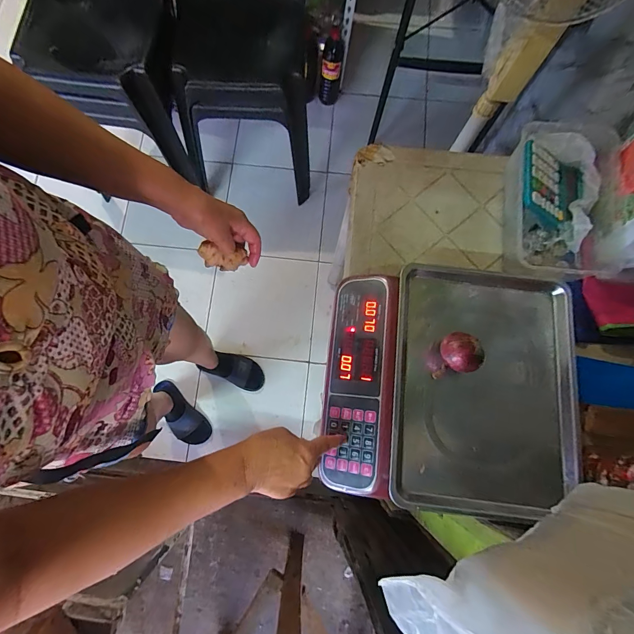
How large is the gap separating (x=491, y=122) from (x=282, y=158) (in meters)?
0.79

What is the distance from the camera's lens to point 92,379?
1.001 feet

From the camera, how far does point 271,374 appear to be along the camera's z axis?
125.3cm

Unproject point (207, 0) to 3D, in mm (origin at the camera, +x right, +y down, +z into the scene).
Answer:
(-333, -948, 1070)

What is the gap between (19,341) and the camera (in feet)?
0.69

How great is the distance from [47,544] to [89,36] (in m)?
1.36

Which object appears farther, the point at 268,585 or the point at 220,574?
the point at 220,574

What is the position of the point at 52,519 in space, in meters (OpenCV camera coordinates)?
(-0.225, 0.172, 0.270)

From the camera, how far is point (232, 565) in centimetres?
116.9

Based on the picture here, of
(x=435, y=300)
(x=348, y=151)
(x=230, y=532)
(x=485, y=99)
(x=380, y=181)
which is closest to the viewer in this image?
(x=435, y=300)

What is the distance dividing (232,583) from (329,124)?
5.880 ft

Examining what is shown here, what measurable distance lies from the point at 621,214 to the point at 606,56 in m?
0.65

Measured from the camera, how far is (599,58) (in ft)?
3.19

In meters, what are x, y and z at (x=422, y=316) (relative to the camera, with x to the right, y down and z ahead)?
(0.149, 0.000, 0.511)

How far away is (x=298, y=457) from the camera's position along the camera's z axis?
409mm

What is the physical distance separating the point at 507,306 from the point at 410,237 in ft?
0.69

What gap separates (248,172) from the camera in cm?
144.5

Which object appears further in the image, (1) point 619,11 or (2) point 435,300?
(1) point 619,11

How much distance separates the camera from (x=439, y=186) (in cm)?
67.0

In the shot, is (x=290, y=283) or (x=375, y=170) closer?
(x=375, y=170)

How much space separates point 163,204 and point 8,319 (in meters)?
0.25

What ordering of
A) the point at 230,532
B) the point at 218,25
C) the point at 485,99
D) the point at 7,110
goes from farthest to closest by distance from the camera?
the point at 230,532 → the point at 218,25 → the point at 485,99 → the point at 7,110

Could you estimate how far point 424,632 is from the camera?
19.3cm
